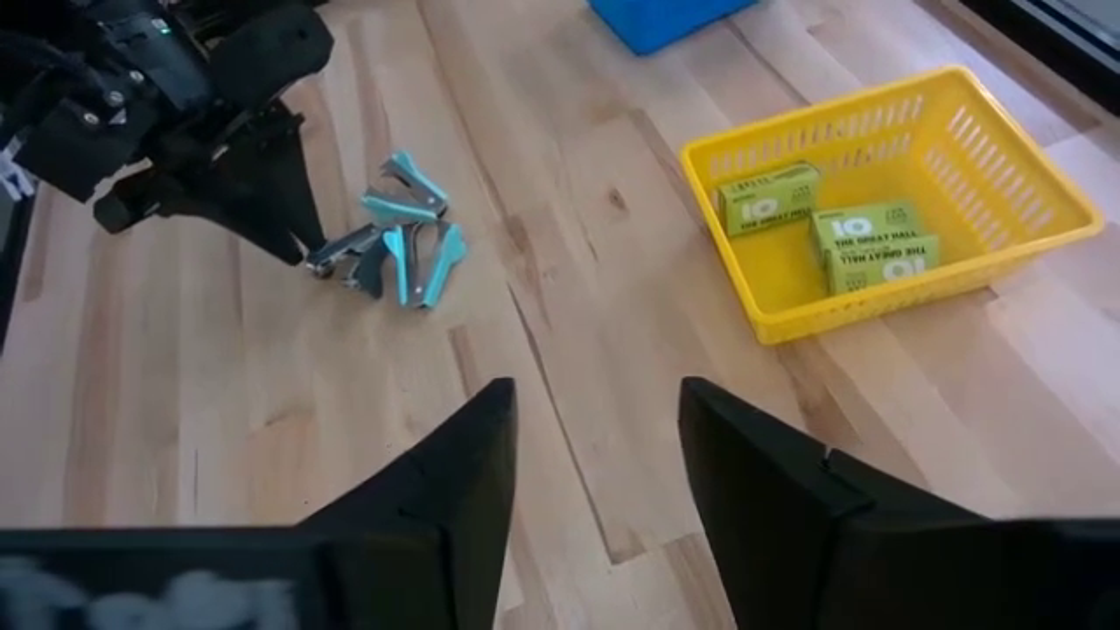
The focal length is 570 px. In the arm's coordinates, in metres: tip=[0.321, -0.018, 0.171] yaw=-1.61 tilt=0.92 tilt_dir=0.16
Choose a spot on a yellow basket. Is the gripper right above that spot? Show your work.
Yellow basket: at (998, 130)
Going straight down, the gripper lands at: (677, 550)
Gap right in the image ≈ 0.176 m
Gap up in the image ≈ 0.177 m
Image right, in the arm's axes = (cos(yaw), sin(yaw)) = (cos(-1.61), sin(-1.61)) = (-0.039, -0.999)
Image up, in the arm's axes = (-sin(yaw), cos(yaw)) = (0.999, -0.039)
Move = gap right × image right + gap up × image up = 0.176 × (-0.039, -0.999) + 0.177 × (0.999, -0.039) = (0.170, -0.183) m
Goal = tip + move = (0.321, -0.018) + (0.170, -0.183) = (0.491, -0.201) m
Length of the move = √(0.170² + (-0.183)²) = 0.250 m
Lined up (within 0.02 m)? 0.250 ≥ 0.02, so no
